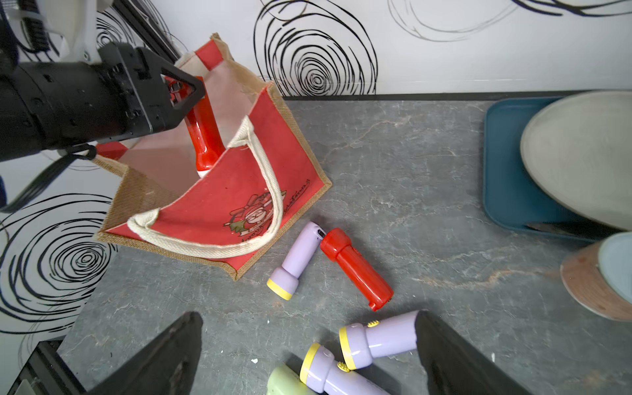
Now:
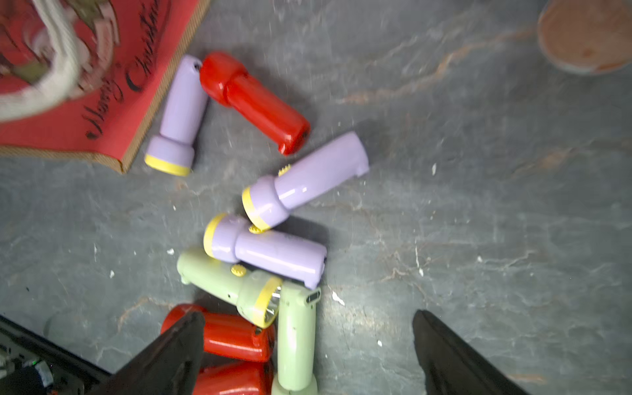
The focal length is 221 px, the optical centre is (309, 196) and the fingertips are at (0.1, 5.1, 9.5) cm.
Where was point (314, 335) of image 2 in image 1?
out of view
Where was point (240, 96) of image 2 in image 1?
[347, 260]
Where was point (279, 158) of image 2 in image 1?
[363, 308]
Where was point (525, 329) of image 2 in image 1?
out of view
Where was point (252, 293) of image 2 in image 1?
out of view
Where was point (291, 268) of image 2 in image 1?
out of view
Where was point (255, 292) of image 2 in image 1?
out of view
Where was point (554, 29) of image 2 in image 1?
[572, 281]
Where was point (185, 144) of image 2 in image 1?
[295, 277]
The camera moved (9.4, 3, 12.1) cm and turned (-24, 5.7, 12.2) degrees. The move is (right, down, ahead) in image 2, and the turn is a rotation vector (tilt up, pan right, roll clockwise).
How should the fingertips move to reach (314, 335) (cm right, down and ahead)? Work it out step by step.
In image 1: out of view, so can't triangulate
Estimated depth ≈ 21.7 cm
Right of the camera ≈ 0.5 cm
Down from the camera ≈ 12.7 cm
Offset = (right, down, depth) - fingertips = (0.5, 12.7, 21.7) - (0.1, 5.1, 9.5) = (0.4, 7.6, 12.2) cm
Between the fingers? no
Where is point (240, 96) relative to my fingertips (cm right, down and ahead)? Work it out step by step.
In image 1: (347, 260)
Lens distortion: small
With the camera's turn undone = (347, 260) rotated by (24, -5.7, -12.2) degrees = (326, 159)
Disparity in x = 326 - 240 = 86 px
Pixels from centre = 326 - 309 = 17 px
Depth = (focal length × move right - pixels from centre × move ahead) / disparity = (221 × 9.4 - 17 × 12.1) / 86 = (2077.4 - 205.7) / 86 = 1871.7 / 86 = 21.8 cm
Right of the camera ≈ -6.7 cm
Down from the camera ≈ -9.2 cm
Offset = (right, down, depth) - fingertips = (-6.7, -9.2, 21.8) - (0.1, 5.1, 9.5) = (-6.8, -14.3, 12.3) cm
Between the fingers? no
